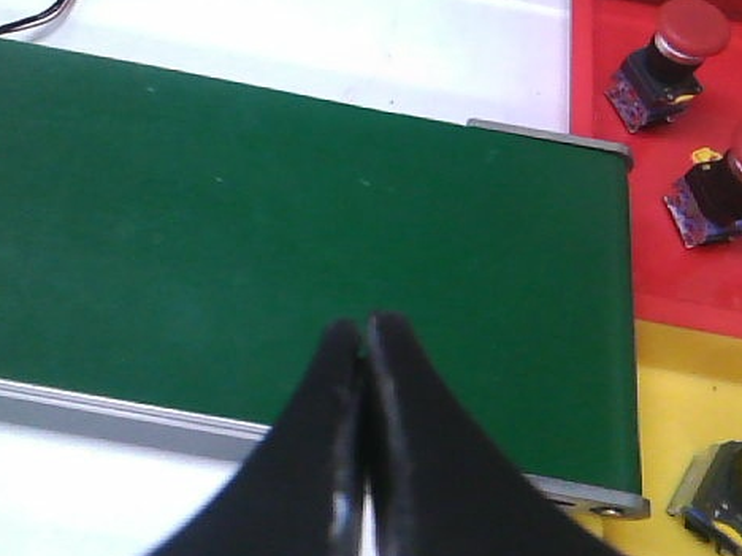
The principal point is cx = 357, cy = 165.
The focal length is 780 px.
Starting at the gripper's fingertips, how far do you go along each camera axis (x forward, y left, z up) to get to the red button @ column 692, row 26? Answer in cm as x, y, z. 27.7, -16.4, 10.2
